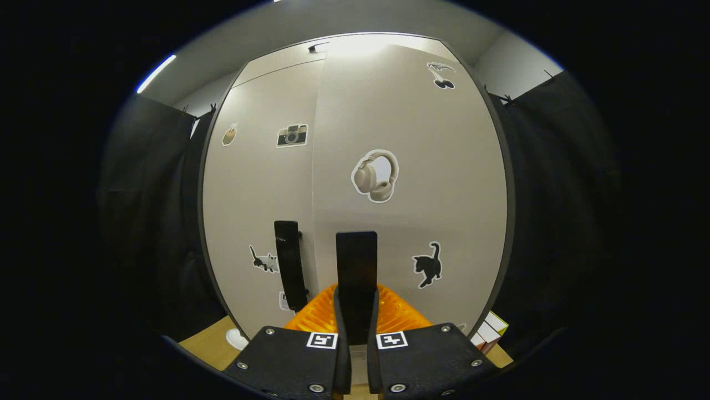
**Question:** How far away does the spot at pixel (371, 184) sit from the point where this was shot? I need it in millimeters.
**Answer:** I'd estimate 203mm.

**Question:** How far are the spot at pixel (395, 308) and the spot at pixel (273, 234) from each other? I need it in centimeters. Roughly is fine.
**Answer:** roughly 21cm

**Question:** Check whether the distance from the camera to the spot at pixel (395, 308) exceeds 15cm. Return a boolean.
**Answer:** False

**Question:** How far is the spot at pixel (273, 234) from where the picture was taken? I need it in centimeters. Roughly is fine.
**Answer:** I'd say 25cm.

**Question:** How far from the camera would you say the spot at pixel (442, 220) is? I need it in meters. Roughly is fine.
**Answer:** 0.20m, roughly.

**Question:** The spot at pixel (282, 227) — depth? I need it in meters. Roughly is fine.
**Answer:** The camera is 0.20m from the spot at pixel (282, 227).

